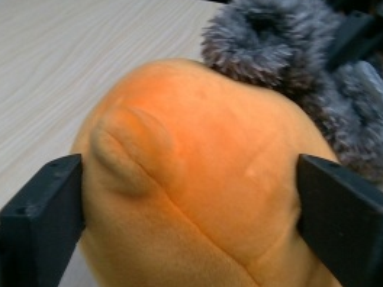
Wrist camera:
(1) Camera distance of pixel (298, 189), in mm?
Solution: 94 mm
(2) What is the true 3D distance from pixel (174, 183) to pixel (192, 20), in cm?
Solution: 37 cm
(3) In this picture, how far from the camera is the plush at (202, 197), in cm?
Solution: 8 cm
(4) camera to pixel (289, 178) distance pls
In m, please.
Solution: 0.09 m
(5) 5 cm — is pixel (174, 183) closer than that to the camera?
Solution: No
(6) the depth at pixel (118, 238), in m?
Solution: 0.08 m
